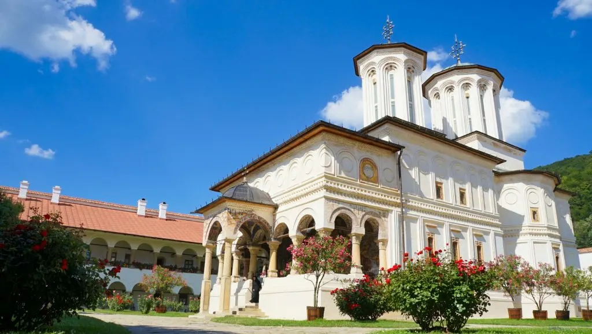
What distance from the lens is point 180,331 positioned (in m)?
8.65

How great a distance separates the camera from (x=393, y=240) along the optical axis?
15992 mm

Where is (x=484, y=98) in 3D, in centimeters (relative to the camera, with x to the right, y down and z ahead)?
(1052, -381, 2452)

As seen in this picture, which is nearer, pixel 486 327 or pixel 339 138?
pixel 486 327

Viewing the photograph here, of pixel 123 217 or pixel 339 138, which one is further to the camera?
pixel 123 217

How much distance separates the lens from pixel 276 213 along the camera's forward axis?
17375 mm

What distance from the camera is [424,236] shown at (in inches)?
674

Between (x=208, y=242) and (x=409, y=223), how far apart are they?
26.5 ft

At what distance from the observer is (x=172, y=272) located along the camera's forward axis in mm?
23281

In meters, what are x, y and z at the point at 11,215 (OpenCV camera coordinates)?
(-6.31, 1.08, 9.74)

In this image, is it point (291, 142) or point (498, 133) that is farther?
point (498, 133)

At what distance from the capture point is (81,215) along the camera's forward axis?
26.7 m

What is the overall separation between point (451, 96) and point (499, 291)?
447 inches

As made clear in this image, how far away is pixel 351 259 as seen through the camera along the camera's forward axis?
586 inches

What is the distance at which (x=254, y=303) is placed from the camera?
16.7 metres

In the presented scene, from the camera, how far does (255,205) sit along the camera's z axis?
1691 centimetres

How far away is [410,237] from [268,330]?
919 cm

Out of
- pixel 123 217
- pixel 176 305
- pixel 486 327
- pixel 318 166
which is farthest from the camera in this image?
pixel 123 217

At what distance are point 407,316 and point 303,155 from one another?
28.6 feet

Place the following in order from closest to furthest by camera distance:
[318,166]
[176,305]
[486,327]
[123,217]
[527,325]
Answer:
[486,327] → [527,325] → [318,166] → [176,305] → [123,217]

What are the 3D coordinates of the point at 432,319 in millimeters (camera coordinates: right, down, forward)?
(2420, 2691, 7762)

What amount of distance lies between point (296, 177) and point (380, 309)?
19.8 ft

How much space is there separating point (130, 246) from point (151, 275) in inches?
203
